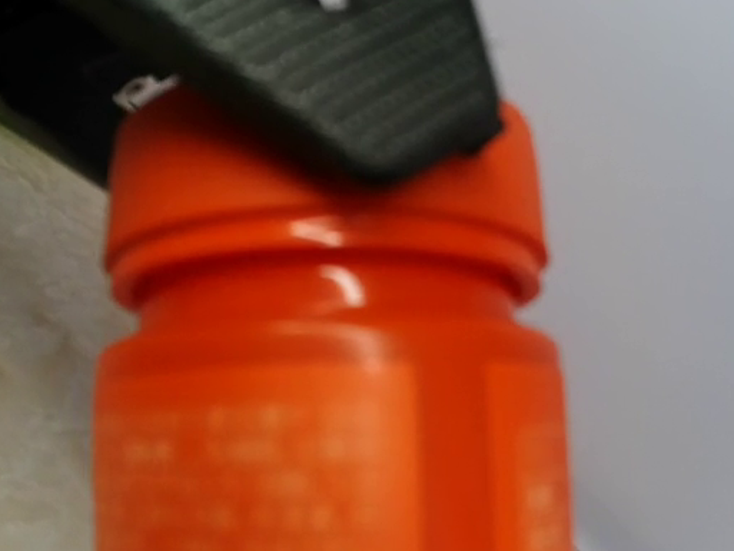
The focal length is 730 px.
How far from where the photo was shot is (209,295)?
6.4 centimetres

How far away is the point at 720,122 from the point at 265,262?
0.557 meters

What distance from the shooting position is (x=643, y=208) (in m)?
0.560

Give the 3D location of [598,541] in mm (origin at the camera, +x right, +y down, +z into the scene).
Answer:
(197, 223, 581)

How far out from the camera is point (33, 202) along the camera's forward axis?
506 millimetres

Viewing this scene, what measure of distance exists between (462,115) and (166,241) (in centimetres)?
2.8

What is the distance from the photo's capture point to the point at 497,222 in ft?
0.218

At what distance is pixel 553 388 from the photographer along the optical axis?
0.070m

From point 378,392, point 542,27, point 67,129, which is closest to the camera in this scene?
point 378,392

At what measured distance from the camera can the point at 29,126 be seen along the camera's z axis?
0.116 m

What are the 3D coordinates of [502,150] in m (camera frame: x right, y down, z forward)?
(0.013, -0.012, 0.069)

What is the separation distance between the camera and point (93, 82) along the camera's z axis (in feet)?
0.391

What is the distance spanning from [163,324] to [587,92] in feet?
1.872

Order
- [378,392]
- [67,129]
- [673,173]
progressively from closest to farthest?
[378,392], [67,129], [673,173]

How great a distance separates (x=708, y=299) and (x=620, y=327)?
0.240 feet

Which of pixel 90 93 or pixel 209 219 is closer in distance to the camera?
pixel 209 219

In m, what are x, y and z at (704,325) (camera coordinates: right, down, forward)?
(0.262, 0.038, 0.539)

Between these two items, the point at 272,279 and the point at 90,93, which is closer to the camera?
the point at 272,279

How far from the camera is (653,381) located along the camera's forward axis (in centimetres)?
55.9

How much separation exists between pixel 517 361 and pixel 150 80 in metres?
0.089

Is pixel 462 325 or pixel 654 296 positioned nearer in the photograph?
pixel 462 325

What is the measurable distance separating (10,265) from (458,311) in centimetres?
43.5

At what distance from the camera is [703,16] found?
531 mm
